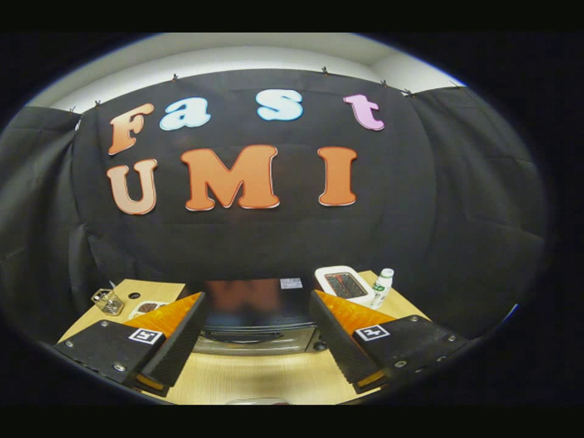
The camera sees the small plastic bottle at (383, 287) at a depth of 547 mm.
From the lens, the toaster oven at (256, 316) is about 383 mm away.
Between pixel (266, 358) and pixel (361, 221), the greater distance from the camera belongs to pixel (361, 221).
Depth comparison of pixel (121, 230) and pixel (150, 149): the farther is pixel (121, 230).
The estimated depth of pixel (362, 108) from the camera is 725 mm.
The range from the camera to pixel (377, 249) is 926 mm.
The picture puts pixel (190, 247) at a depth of 797 mm.
